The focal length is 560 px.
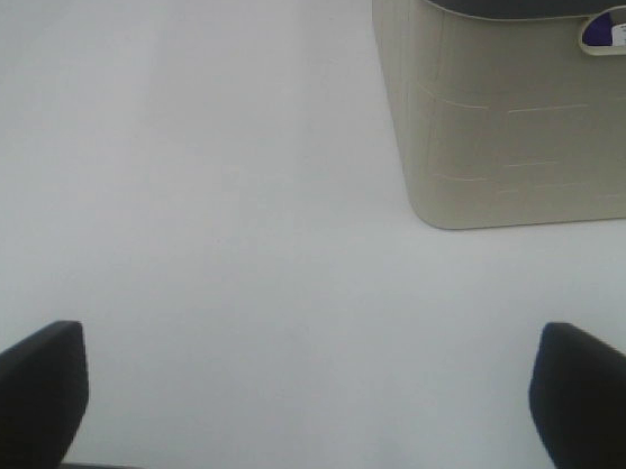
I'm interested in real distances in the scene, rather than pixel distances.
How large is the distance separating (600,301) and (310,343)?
8.14 inches

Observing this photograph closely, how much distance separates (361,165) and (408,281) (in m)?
0.123

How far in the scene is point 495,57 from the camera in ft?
0.992

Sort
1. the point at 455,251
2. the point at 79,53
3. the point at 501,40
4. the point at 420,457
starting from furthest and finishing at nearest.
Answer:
the point at 79,53
the point at 455,251
the point at 420,457
the point at 501,40

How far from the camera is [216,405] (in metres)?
0.363

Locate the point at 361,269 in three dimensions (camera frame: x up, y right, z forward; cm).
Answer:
(-2.7, 3.6, 42.3)

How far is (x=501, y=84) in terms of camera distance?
1.043 ft

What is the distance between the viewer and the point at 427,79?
1.101 feet

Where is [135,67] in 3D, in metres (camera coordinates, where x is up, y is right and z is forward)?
(0.173, -0.184, 0.581)

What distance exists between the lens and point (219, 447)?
34.7cm

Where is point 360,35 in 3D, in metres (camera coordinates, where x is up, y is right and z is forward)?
(0.217, 0.051, 0.608)

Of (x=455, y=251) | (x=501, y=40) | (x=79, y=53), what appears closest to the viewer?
(x=501, y=40)

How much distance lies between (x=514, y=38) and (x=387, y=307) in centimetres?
19.7

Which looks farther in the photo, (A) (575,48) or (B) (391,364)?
(B) (391,364)

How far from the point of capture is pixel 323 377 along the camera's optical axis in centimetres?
37.2

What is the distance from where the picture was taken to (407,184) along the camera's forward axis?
0.453 meters

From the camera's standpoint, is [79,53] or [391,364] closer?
[391,364]

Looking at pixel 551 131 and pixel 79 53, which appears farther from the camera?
pixel 79 53

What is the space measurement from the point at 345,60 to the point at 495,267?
280mm

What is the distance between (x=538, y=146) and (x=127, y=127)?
1.182 ft

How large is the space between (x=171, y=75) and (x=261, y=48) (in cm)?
10.0

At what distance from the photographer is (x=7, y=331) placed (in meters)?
0.398

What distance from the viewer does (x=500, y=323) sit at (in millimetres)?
393
